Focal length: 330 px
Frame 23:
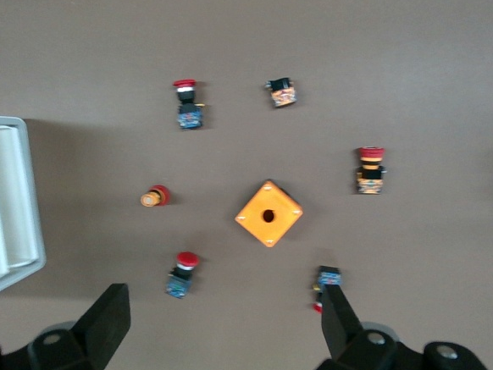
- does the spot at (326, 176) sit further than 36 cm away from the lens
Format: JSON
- {"estimate": true}
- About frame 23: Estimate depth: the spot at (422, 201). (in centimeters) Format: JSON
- {"estimate_cm": 53.9}
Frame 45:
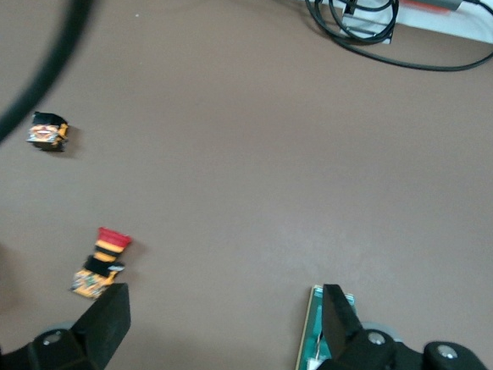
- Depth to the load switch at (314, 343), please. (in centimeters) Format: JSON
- {"estimate_cm": 32.4}
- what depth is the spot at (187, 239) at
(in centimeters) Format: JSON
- {"estimate_cm": 39.3}
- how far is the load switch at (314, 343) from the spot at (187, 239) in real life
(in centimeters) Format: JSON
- {"estimate_cm": 18.0}
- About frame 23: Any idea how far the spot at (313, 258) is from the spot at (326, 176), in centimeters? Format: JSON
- {"estimate_cm": 14.8}
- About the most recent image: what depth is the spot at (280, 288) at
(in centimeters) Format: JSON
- {"estimate_cm": 37.3}
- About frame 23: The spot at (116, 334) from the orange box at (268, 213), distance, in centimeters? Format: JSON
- {"estimate_cm": 38.9}
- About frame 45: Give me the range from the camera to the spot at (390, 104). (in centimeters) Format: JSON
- {"estimate_cm": 44.5}
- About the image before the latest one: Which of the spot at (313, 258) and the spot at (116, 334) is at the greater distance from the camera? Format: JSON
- {"estimate": "spot at (313, 258)"}
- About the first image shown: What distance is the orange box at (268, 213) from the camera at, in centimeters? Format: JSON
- {"estimate_cm": 51.8}
